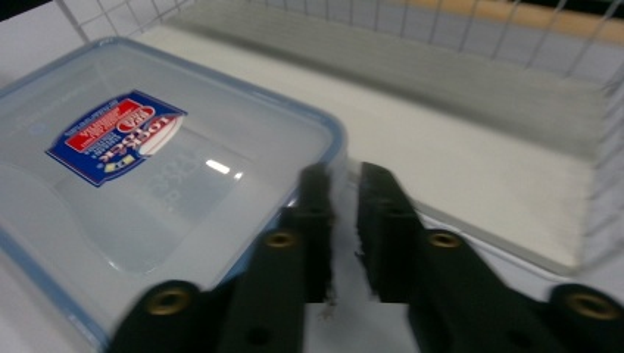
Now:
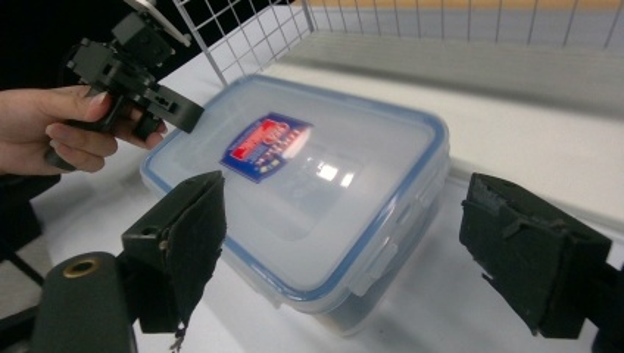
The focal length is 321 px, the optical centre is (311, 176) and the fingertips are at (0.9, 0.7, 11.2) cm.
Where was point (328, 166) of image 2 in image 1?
[210, 162]
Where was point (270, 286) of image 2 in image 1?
[92, 348]
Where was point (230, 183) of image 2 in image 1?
[57, 184]
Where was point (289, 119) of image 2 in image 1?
[157, 103]
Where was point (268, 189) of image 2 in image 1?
[116, 193]
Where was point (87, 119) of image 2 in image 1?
out of view
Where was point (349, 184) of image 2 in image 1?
[235, 184]
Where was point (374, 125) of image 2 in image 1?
[266, 118]
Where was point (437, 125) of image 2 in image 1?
[336, 127]
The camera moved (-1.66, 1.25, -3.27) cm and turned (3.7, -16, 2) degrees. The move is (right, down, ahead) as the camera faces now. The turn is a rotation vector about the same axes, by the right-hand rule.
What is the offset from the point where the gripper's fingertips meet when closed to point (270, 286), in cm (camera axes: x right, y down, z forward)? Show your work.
Match in image 1: (92, 348)
Lens distortion: small
With the camera's turn undone = (92, 348) rotated by (-3.7, 16, -2) degrees = (205, 356)
Parallax in y = 356 − 286 = 70 px
Pixels from centre = 356 − 176 = 180 px
Depth = (focal length × move down − pixels from centre × move ahead) ÷ parallax = (321 × 1.25 − 180 × (-3.27)) ÷ 70 = (401.25 − (-588.6)) ÷ 70 = 989.85 ÷ 70 = 14.1 cm
Right of the camera = (x − centre x) × depth ÷ focal length = (270 − 311) × 14.1 ÷ 321 = -1.8 cm
Down from the camera = (y − centre y) × depth ÷ focal length = (286 − 176) × 14.1 ÷ 321 = 4.8 cm
From the fingertips = (right, down, depth) − fingertips = (-1.8, 4.8, 14.1) − (0.9, 0.7, 11.2) = (-2.7, 4.1, 2.9) cm
Is that point where the fingertips would close? no
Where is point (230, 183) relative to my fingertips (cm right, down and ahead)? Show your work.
Match in image 1: (57, 184)
Lens distortion: small
With the camera's turn undone = (57, 184) rotated by (-3.7, 16, -2) degrees = (179, 208)
Parallax in x = 179 − 230 = -51 px
Pixels from centre = 179 − 311 = -132 px
Depth = (focal length × move right − pixels from centre × move ahead) ÷ parallax = (321 × (-1.66) − (-132) × (-3.27)) ÷ (-51) = (-532.86 − 431.64) ÷ (-51) = -964.5 ÷ (-51) = 18.9 cm
Right of the camera = (x − centre x) × depth ÷ focal length = (230 − 311) × 18.9 ÷ 321 = -4.8 cm
Down from the camera = (y − centre y) × depth ÷ focal length = (183 − 176) × 18.9 ÷ 321 = 0.4 cm
From the fingertips = (right, down, depth) − fingertips = (-4.8, 0.4, 18.9) − (0.9, 0.7, 11.2) = (-5.7, -0.3, 7.7) cm
Is that point where the fingertips would close? no
